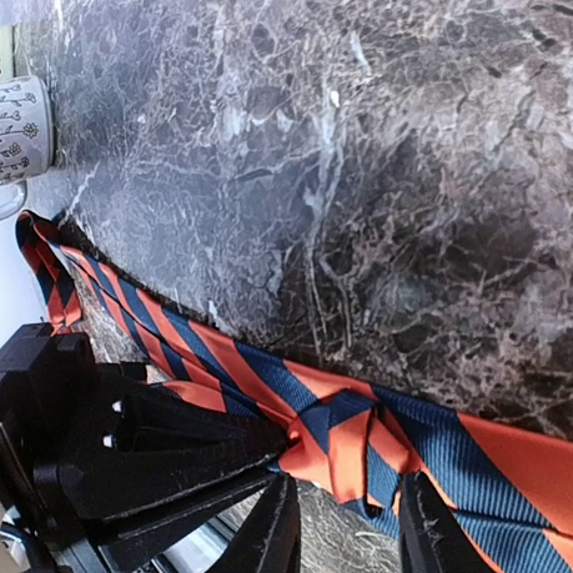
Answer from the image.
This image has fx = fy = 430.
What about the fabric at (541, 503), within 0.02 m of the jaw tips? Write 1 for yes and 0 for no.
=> 0
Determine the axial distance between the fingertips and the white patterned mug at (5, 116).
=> Still 0.19 m.
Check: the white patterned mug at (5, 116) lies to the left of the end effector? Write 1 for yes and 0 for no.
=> 1
